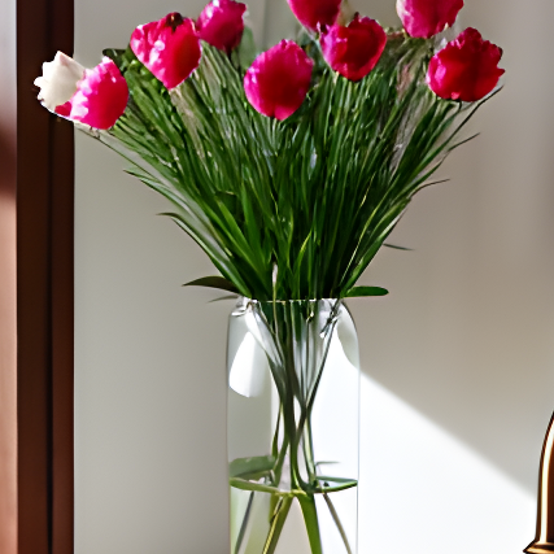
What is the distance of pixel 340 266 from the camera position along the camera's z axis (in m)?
1.28

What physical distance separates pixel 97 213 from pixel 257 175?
24 centimetres

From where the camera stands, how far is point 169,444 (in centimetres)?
152

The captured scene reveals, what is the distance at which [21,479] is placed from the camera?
1.34 metres

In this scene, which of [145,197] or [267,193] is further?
[145,197]

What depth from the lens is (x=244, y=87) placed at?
1.18 m

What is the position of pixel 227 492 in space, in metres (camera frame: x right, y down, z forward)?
(-0.05, 0.22, 1.56)

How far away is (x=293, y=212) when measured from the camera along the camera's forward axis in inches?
49.2

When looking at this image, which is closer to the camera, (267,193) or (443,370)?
(267,193)

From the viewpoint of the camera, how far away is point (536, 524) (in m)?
1.22

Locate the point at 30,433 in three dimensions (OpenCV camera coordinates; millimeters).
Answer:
(-218, 138, 1350)

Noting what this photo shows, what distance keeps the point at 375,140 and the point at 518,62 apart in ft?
0.86

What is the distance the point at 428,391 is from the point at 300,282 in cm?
28

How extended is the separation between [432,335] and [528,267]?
0.12 metres

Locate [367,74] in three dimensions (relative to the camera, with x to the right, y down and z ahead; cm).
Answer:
(7, -16, 121)

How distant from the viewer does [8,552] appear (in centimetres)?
135

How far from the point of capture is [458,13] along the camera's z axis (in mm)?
1415

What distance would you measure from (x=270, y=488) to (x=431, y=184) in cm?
36

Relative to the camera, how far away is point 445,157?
147 centimetres

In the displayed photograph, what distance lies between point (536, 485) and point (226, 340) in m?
0.34
